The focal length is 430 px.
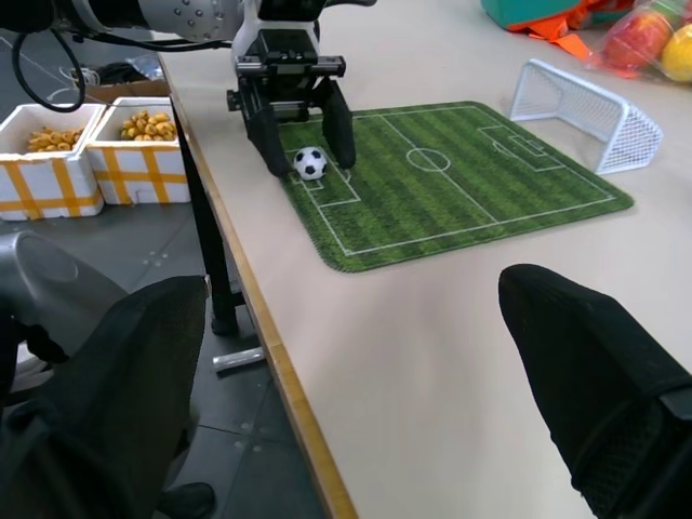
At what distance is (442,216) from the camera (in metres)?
0.276

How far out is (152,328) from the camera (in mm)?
75

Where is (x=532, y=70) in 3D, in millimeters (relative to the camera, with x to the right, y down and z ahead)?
(174, -169, 382)

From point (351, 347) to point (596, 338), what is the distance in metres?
0.133

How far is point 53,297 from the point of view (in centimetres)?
38.7

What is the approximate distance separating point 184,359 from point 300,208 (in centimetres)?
19.3

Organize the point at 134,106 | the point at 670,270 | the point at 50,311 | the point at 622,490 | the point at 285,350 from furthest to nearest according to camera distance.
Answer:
the point at 134,106
the point at 50,311
the point at 670,270
the point at 285,350
the point at 622,490

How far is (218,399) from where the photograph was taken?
1012 millimetres

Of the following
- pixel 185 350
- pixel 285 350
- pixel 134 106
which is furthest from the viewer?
pixel 134 106

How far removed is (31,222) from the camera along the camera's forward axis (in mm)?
1447

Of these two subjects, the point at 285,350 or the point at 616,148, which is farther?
the point at 616,148

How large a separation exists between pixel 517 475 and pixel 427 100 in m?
0.372

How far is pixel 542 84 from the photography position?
406 millimetres

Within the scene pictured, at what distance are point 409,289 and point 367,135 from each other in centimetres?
18.2

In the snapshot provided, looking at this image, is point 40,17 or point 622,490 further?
point 40,17

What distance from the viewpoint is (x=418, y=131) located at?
37.4cm

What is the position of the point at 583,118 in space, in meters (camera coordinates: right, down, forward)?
(0.230, -0.131, 0.398)

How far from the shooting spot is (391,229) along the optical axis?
26.2 cm

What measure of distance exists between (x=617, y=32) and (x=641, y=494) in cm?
66.1

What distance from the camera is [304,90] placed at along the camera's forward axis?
1.061 feet

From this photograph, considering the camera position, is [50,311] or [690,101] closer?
[50,311]

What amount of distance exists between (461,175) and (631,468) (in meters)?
0.277

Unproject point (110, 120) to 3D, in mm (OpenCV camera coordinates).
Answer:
(-842, -507, 1565)
